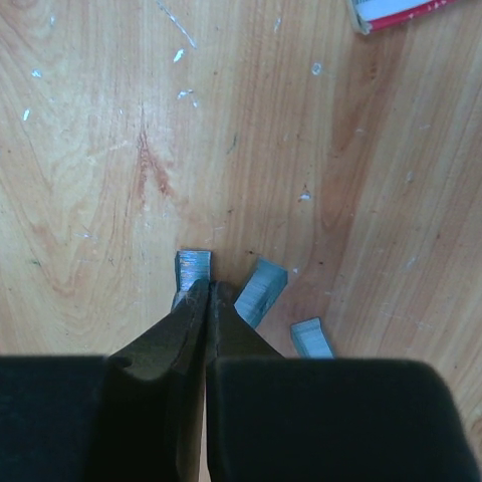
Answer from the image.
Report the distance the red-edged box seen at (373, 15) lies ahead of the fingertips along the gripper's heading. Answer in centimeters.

2.3 cm.

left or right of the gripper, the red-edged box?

Right.

